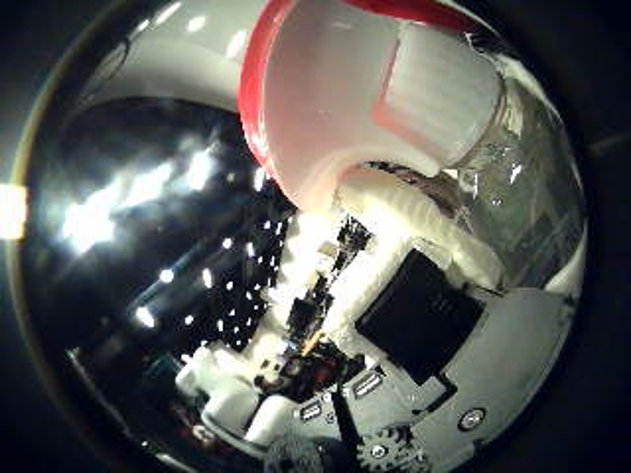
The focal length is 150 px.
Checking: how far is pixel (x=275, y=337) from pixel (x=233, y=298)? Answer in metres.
2.564
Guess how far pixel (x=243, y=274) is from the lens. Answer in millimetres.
4747
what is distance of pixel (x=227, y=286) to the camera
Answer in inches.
166.5
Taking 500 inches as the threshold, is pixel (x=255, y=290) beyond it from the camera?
No
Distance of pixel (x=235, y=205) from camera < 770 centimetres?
Yes
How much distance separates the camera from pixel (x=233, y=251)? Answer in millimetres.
4032
